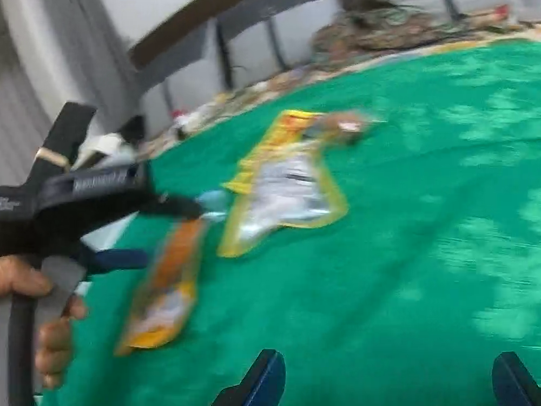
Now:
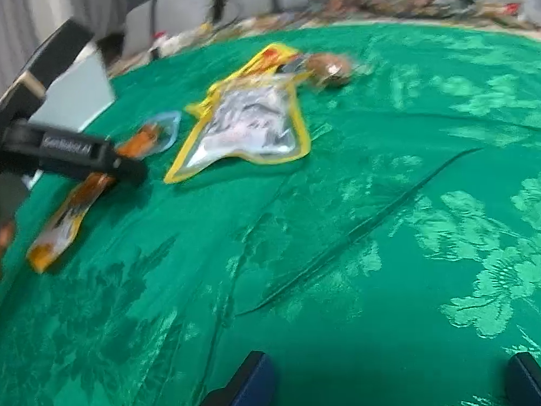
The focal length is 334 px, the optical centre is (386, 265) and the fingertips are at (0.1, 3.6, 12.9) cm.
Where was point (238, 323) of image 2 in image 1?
[309, 364]
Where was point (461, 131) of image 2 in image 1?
[472, 159]
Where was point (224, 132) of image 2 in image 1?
[267, 206]
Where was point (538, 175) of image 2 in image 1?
out of view
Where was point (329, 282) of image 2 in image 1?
[378, 318]
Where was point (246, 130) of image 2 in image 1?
[285, 200]
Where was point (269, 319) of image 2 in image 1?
[334, 357]
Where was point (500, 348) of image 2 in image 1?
[527, 348]
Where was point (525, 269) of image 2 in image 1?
out of view
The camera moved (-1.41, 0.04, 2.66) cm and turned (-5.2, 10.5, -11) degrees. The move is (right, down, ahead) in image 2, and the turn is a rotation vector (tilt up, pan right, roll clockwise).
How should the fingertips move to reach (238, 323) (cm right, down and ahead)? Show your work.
Match in image 1: (309, 364)
Lens distortion: too large to triangulate
Estimated depth ≈ 12.6 cm
Right of the camera ≈ -6.1 cm
Down from the camera ≈ 2.4 cm
Offset = (right, down, depth) − fingertips = (-6.1, 2.4, 12.6) − (0.1, 3.6, 12.9) = (-6.2, -1.2, -0.3) cm
Would the fingertips close on that exact spot? no
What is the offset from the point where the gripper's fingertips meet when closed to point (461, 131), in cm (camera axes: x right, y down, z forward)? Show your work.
Match in image 1: (472, 159)
Lens distortion: noticeable, but triangulation still works here
Corrected for the turn = (472, 159) rotated by (5.2, -10.5, 11) degrees = (432, 142)
Disparity in x = 432 − 461 = -29 px
Pixels from centre = 432 − 386 = 46 px
Depth = (focal length × move right − pixels from centre × move ahead) ÷ disparity = (334 × (-1.41) − 46 × 2.66) ÷ (-29) = (-470.94 − 122.36) ÷ (-29) = -593.3 ÷ (-29) = 20.5 cm
Right of the camera ≈ 5.0 cm
Down from the camera ≈ -8.8 cm
Offset = (right, down, depth) − fingertips = (5.0, -8.8, 20.5) − (0.1, 3.6, 12.9) = (4.9, -12.4, 7.6) cm
Would the fingertips close on that exact spot? no
